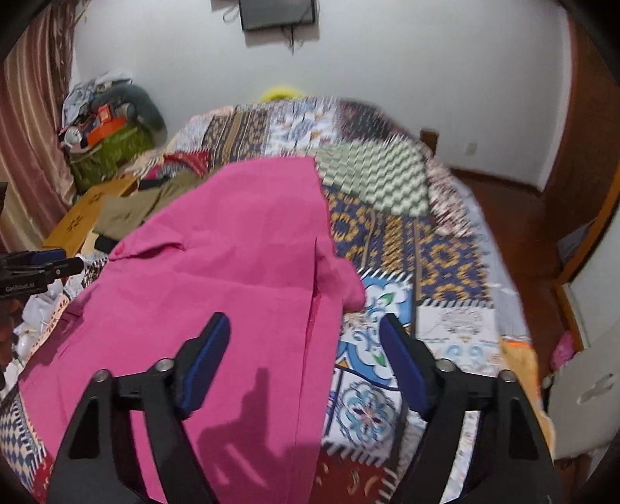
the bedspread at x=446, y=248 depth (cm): 29
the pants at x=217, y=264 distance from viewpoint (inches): 9
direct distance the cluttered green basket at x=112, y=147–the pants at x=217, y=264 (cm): 152
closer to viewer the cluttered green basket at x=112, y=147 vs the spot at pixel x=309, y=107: spot at pixel x=309, y=107
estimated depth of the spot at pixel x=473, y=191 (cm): 130
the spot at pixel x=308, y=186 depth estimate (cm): 33
